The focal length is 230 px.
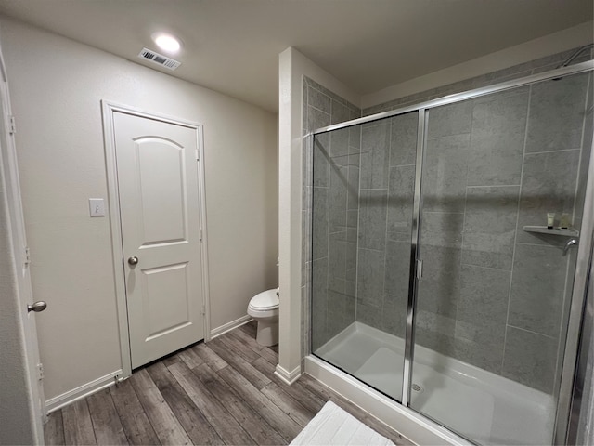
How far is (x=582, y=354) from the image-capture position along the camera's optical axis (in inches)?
37.0

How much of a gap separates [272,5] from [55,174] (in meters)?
1.62

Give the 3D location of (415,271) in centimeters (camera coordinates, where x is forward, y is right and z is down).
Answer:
(146, 75, 31)

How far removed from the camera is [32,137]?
1353 millimetres

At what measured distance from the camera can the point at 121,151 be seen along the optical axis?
5.43ft

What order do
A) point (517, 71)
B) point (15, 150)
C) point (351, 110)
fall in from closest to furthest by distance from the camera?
1. point (15, 150)
2. point (517, 71)
3. point (351, 110)

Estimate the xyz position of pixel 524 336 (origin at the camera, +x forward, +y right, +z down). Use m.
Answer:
(1.60, 1.58, 0.79)

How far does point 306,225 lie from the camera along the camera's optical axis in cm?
181

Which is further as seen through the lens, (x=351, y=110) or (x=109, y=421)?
(x=351, y=110)

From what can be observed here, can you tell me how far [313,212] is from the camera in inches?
73.1

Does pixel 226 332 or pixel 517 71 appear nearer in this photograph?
pixel 517 71

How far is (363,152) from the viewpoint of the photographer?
2.15 metres

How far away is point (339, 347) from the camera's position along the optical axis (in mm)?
2059

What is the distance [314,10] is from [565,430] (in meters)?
2.41

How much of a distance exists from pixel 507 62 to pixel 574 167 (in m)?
0.82

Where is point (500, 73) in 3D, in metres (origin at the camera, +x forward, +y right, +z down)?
(1.62, 1.43, -1.04)

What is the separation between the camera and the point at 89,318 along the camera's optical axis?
1599 millimetres

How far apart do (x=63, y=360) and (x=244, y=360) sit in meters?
1.21

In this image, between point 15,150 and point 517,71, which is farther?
point 517,71

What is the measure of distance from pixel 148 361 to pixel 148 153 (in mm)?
1675

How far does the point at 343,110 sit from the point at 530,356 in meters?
2.32

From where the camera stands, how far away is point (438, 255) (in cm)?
190

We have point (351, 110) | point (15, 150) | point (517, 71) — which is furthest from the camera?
point (351, 110)
